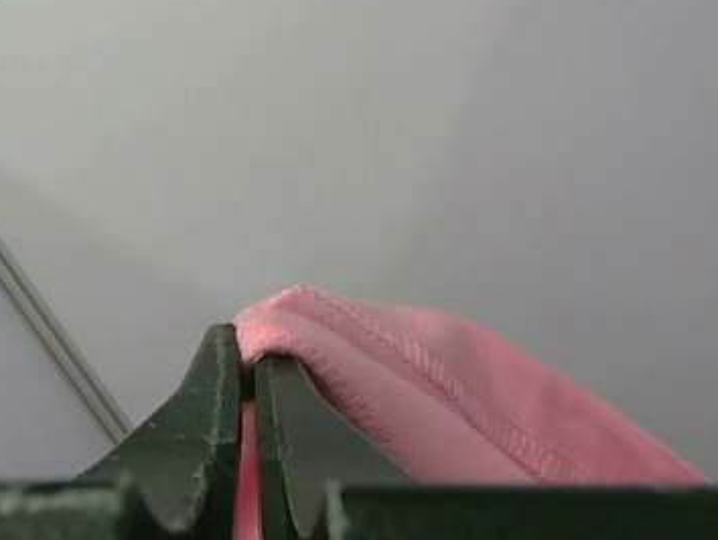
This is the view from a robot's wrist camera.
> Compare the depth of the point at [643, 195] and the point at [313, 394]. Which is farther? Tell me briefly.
It's the point at [643, 195].
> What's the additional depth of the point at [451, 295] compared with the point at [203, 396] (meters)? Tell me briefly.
Roughly 0.765 m.
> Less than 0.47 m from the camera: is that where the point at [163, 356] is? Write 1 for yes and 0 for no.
0
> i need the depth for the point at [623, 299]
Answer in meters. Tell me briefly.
Approximately 0.812 m.
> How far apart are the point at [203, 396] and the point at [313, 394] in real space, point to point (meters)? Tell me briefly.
About 0.015 m apart.
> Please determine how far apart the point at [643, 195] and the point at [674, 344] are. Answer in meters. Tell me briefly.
About 0.160 m, straight-line.
